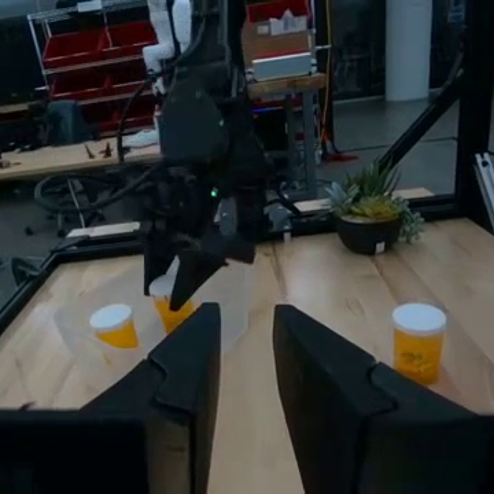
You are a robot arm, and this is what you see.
Query: Would you say the pale yellow bottle @ x=419, y=320 is left or right of the gripper?
[A] left [B] right
Result: [B] right
Query: Going 61 centimetres along the direction the fingers point: short of the pale yellow bottle @ x=419, y=320 still?
[A] No [B] Yes
Result: [A] No
